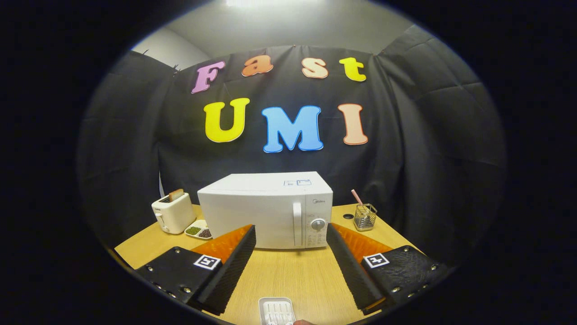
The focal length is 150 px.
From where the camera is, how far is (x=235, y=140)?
0.817 m

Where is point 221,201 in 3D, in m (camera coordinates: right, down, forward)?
(-0.200, 0.107, 0.369)

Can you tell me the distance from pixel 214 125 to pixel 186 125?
9.41 inches

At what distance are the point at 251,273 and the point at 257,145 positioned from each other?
72.2cm

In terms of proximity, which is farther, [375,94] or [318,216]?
[375,94]

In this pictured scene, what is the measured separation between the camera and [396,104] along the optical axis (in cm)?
64.8

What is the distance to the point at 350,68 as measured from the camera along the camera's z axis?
2.411 feet

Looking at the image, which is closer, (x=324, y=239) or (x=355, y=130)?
(x=324, y=239)

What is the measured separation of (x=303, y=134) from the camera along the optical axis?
809mm

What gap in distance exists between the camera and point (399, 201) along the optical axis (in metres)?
0.668

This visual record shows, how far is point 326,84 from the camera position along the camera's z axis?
2.505 ft

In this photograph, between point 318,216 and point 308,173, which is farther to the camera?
point 308,173

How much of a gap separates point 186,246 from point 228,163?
593 mm

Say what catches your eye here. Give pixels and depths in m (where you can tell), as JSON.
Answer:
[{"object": "wooden bench", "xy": [288, 275], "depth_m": 0.292}, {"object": "striped straw", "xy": [356, 197], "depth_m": 0.547}, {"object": "little divided dish", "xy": [198, 230], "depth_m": 0.498}, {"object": "wire holder", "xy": [364, 217]}, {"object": "white toaster", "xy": [173, 213], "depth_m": 0.443}, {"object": "white microwave", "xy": [266, 210], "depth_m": 0.371}]

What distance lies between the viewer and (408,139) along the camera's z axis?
0.603m

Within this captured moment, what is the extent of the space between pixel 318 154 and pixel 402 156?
49.8cm

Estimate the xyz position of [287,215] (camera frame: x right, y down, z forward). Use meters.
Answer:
(-0.014, 0.144, 0.374)

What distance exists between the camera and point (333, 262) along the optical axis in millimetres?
331
